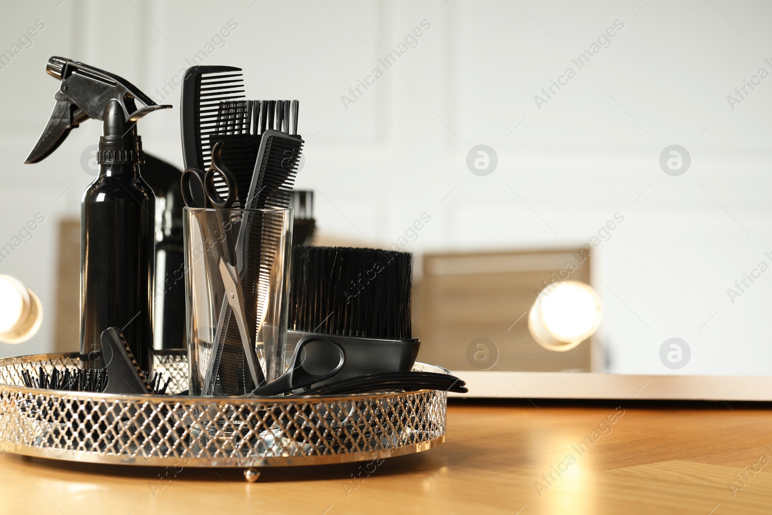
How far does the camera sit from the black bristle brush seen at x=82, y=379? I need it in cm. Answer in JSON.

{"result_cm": 70.1}

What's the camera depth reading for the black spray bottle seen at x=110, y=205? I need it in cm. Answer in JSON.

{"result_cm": 73.7}

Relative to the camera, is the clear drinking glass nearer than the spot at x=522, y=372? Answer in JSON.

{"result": true}

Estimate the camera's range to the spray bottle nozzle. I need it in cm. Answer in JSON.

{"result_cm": 75.9}

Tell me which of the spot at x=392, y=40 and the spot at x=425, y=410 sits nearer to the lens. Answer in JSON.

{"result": "spot at x=425, y=410"}

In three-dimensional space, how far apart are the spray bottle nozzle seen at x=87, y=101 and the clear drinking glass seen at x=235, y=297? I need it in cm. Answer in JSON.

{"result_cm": 21.4}

